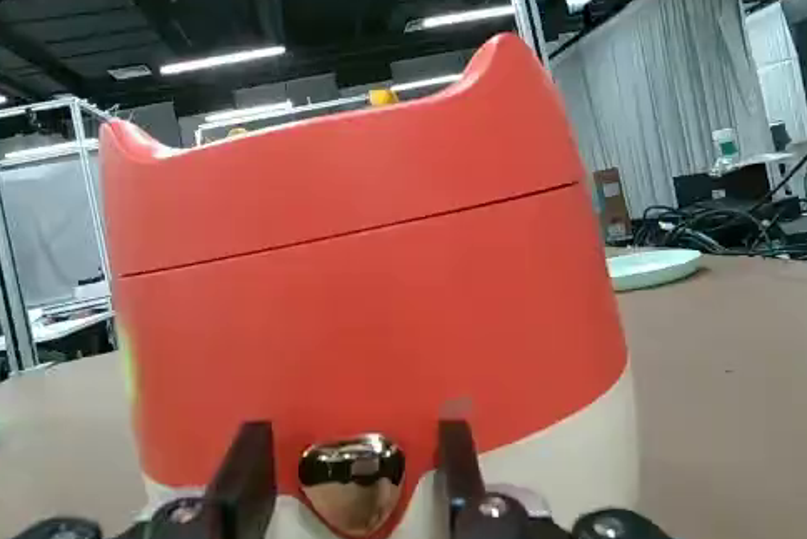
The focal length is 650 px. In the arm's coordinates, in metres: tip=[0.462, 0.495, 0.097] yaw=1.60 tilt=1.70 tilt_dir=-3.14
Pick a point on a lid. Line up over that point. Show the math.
Lid: pixel (334, 166)
Spot straight below the gripper: (358, 445)
Gap right in the picture ≈ 0.007 m (measured in the arm's xy plane; from this camera angle, the point appears left of the landing spot)
Gap up in the picture ≈ 0.002 m
Picture right, in the arm's axes = (cos(yaw), sin(yaw)) = (cos(1.60), sin(1.60)) = (-0.029, 1.000)
Picture up, in the arm's axes = (-sin(yaw), cos(yaw)) = (-1.000, -0.029)
Move = gap right × picture right + gap up × picture up = 0.007 × (-0.029, 1.000) + 0.002 × (-1.000, -0.029) = (-0.002, 0.007) m
New position = tip + move = (0.462, 0.495) + (-0.002, 0.007) = (0.460, 0.502) m
Length of the move = √((-0.002)² + 0.007²) = 0.007 m
Lined up before moving (within 0.02 m)? 0.007 < 0.02, so yes
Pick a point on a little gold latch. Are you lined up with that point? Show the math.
Little gold latch: pixel (354, 473)
Spot straight below the gripper: (358, 445)
Gap right in the picture ≈ -0.002 m
Gap up in the picture ≈ -0.005 m
Picture right, in the arm's axes = (cos(yaw), sin(yaw)) = (cos(1.60), sin(1.60)) = (-0.029, 1.000)
Picture up, in the arm's axes = (-sin(yaw), cos(yaw)) = (-1.000, -0.029)
Move = gap right × picture right + gap up × picture up = -0.002 × (-0.029, 1.000) + (-0.005) × (-1.000, -0.029) = (0.005, -0.002) m
New position = tip + move = (0.462, 0.495) + (0.005, -0.002) = (0.467, 0.493) m
Length of the move = √(0.005² + (-0.002)²) = 0.005 m
Lined up (within 0.02 m)? 0.005 < 0.02, so yes
